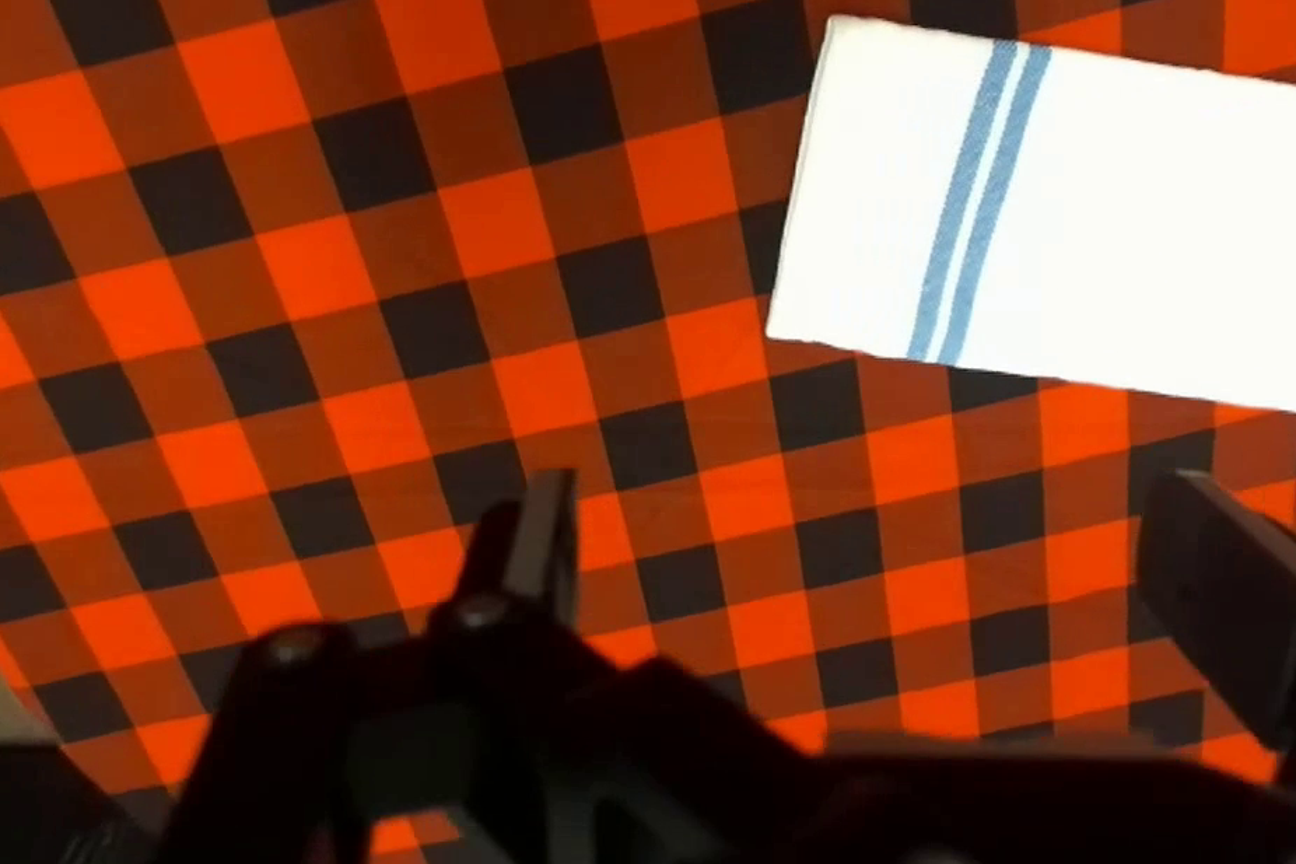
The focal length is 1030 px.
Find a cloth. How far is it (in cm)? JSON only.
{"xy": [1081, 216], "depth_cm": 43.7}
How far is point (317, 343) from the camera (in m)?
0.462
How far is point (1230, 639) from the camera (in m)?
0.137
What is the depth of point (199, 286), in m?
0.450
